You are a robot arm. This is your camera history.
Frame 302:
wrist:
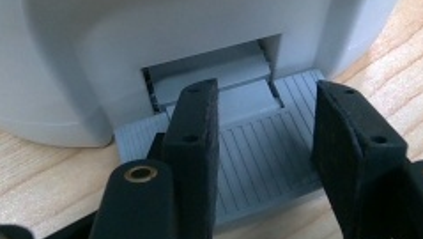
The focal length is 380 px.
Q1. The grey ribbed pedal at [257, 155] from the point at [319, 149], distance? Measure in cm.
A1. 1.6

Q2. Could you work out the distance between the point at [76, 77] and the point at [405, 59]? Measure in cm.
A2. 11.7

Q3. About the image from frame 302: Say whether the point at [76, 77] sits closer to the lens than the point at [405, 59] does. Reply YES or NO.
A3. YES.

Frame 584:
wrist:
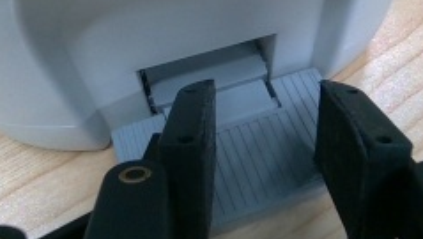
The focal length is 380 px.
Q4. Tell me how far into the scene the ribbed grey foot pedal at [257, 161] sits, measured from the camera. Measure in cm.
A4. 9.8

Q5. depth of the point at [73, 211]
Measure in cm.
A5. 11.7

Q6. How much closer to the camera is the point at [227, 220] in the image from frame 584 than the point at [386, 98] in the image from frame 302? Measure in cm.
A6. 2.8

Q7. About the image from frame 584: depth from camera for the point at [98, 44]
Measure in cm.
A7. 8.7

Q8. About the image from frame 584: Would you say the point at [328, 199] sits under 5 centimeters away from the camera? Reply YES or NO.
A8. NO.

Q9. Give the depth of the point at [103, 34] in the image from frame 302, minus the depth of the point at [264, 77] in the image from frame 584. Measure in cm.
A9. -3.3

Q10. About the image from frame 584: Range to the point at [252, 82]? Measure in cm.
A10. 11.7

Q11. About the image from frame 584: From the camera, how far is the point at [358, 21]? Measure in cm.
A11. 10.8

